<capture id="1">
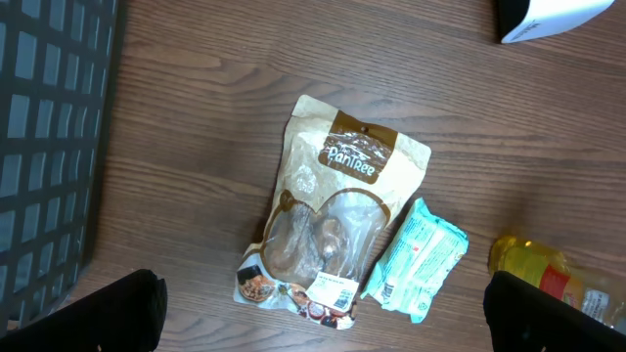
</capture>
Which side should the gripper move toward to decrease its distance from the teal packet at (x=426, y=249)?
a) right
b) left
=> a) right
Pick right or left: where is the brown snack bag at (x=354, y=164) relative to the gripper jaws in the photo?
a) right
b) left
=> a) right
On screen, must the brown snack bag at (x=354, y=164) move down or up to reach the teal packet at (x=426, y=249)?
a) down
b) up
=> a) down
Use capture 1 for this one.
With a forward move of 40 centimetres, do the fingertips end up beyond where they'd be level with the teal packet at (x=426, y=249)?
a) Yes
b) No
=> a) Yes
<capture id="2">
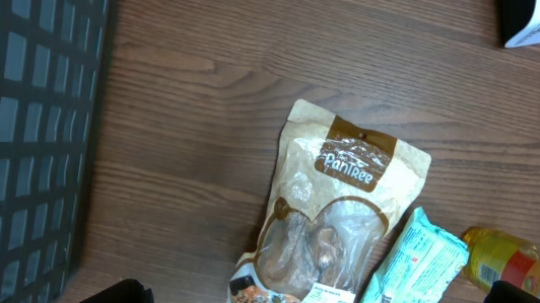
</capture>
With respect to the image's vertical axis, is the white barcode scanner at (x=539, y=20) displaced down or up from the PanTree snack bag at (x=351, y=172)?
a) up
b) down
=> a) up
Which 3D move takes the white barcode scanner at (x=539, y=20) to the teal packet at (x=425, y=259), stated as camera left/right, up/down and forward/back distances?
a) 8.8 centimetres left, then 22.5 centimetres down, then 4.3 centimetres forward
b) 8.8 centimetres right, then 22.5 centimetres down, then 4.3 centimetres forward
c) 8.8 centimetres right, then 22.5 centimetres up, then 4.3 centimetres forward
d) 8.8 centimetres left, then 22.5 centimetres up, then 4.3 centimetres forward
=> a) 8.8 centimetres left, then 22.5 centimetres down, then 4.3 centimetres forward
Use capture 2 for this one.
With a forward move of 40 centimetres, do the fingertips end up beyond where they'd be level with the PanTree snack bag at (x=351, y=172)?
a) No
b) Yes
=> b) Yes
